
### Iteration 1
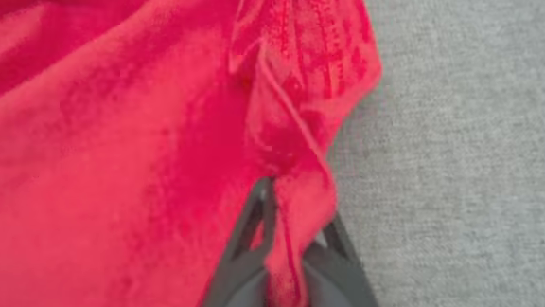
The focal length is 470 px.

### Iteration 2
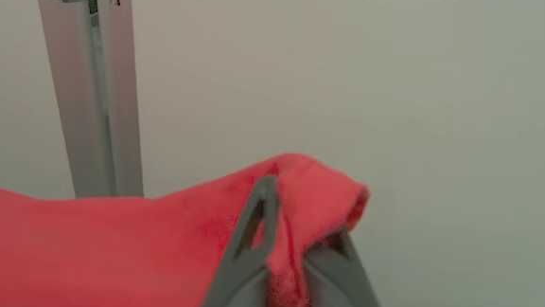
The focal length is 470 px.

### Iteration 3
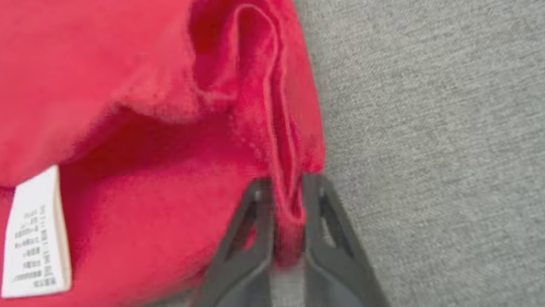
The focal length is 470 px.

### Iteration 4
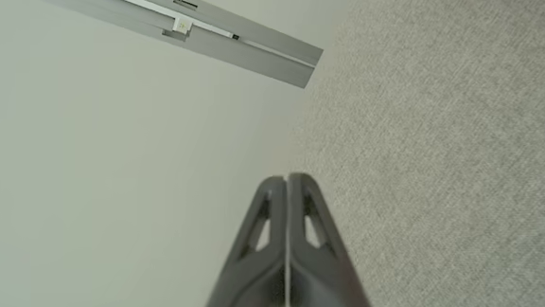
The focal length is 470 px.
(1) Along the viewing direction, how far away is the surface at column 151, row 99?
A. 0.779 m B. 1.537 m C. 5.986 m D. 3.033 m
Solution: A
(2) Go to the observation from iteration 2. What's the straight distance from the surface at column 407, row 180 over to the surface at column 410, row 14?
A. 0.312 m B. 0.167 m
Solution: B
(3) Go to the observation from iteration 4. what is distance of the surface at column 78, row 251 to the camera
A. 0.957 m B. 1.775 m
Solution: A
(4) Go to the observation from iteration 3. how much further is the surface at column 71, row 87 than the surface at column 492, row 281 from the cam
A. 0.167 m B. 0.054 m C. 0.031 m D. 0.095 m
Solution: B
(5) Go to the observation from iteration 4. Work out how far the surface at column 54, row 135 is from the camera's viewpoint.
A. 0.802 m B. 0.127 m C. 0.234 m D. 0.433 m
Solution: A
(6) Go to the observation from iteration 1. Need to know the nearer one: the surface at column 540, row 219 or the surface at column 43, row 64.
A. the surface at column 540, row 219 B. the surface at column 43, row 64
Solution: A
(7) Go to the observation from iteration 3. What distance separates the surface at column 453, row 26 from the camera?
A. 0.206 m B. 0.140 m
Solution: B
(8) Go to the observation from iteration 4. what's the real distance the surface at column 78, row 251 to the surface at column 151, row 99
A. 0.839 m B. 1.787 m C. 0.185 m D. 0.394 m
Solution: D
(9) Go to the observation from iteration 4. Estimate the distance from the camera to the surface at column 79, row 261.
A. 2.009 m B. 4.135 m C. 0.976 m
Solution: C
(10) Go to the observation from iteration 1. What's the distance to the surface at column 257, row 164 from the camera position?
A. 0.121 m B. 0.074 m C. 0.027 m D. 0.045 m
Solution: A
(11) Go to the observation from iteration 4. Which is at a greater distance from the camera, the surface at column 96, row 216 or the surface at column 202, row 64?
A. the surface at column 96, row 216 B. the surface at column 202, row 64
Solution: A
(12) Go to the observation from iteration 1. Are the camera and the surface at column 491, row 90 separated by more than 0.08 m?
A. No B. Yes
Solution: B
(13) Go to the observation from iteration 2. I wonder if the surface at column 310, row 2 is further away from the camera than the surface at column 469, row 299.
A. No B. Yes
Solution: A
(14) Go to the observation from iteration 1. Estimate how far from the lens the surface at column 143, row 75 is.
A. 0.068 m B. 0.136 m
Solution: B
